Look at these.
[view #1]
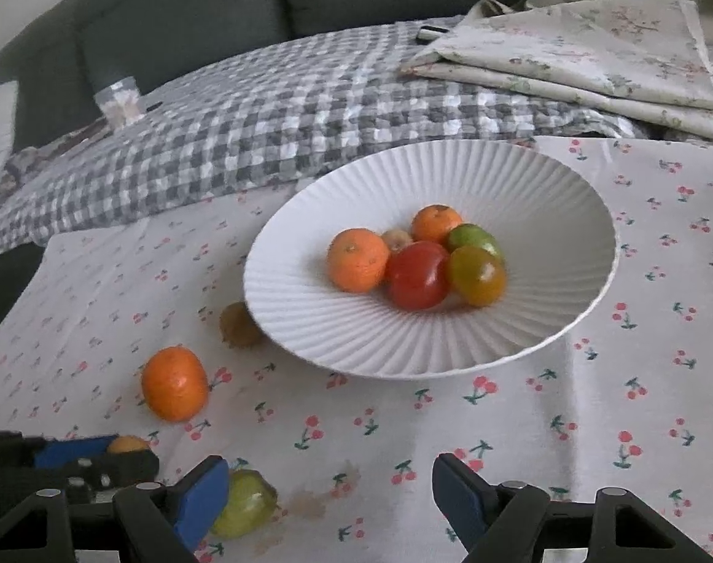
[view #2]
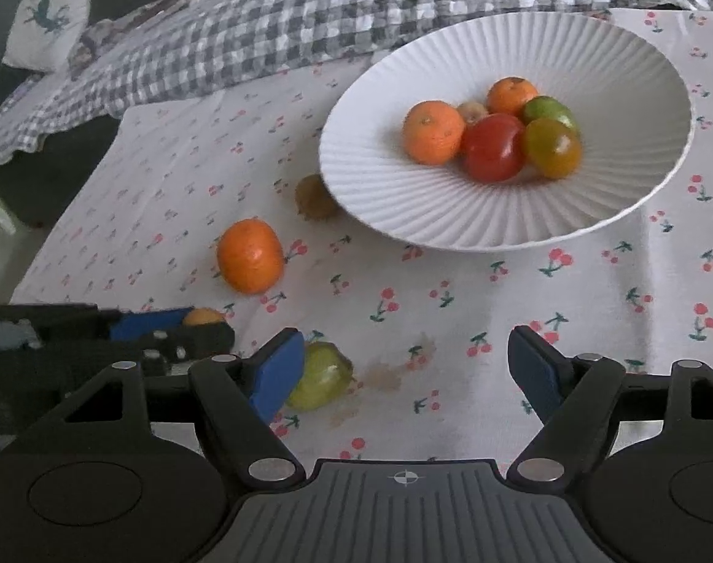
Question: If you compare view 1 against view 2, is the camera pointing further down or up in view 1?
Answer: up

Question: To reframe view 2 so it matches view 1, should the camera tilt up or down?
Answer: up

